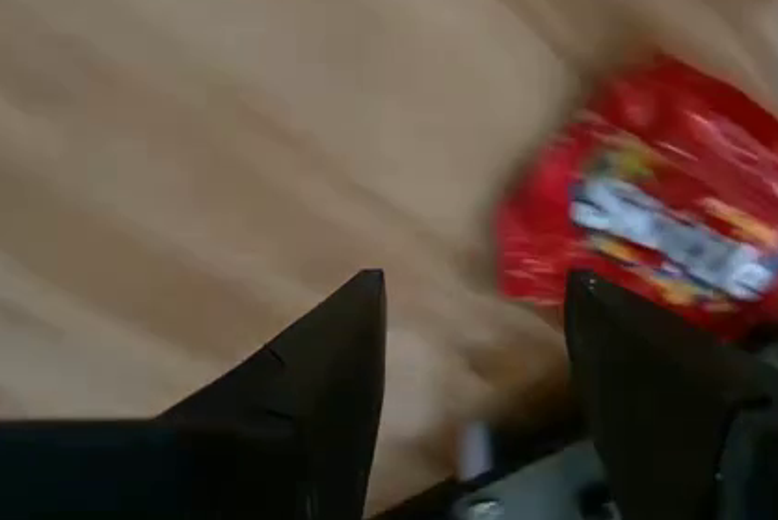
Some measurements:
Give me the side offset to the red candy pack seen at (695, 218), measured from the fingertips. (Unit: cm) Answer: 5 cm to the right
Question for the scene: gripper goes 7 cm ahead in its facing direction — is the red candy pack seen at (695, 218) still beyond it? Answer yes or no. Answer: no
